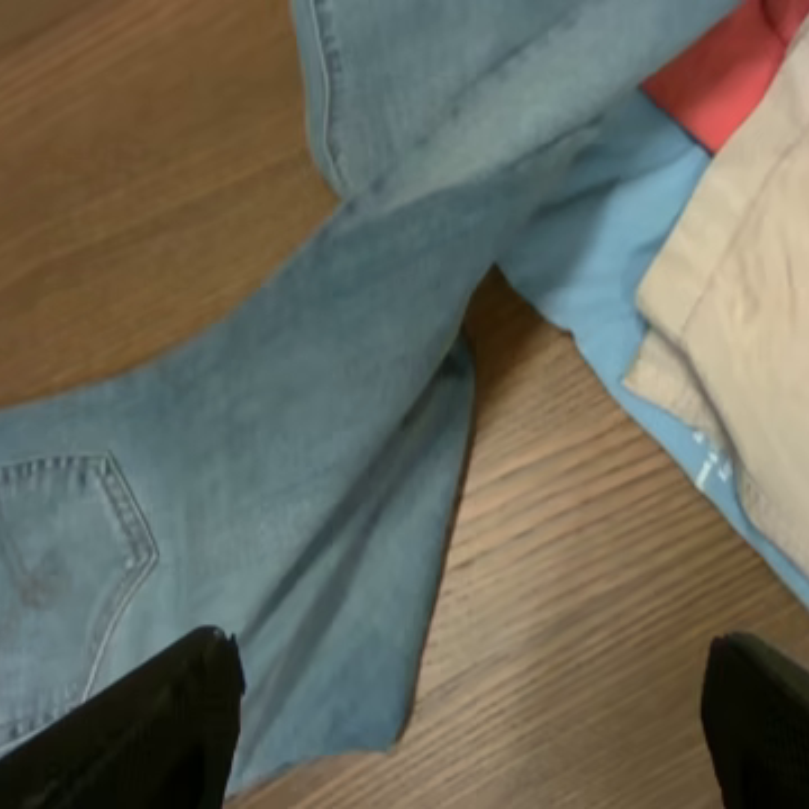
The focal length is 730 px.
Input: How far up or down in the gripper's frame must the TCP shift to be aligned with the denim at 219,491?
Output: The up/down offset of the denim at 219,491 from the tool axis, in the end effector's frame, is 7.7 centimeters down.
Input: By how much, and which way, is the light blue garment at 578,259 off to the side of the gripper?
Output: Looks like 5.1 centimeters to the right.
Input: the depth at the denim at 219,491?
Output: Estimated at 28.1 centimeters.
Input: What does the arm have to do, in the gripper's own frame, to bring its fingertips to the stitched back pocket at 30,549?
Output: Using the gripper's own axes, the move from the fingertips to the stitched back pocket at 30,549 is 19.9 centimeters to the left, 12.4 centimeters down and 19.5 centimeters forward.
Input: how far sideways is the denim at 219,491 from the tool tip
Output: For the denim at 219,491: 9.8 centimeters to the left.
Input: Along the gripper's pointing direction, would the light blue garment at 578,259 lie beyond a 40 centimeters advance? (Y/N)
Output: N.
